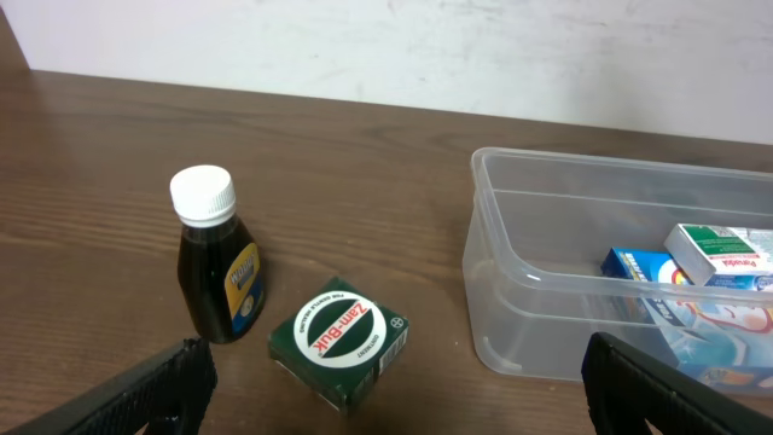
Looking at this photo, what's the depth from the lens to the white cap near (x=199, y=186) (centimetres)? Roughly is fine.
20 cm

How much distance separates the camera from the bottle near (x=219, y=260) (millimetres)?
215 mm

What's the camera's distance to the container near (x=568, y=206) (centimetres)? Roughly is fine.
31 cm

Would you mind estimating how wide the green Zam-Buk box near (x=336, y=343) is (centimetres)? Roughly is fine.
6 cm

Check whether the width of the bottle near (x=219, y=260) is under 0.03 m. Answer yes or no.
no

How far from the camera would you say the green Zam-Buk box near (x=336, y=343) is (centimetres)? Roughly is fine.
23 cm

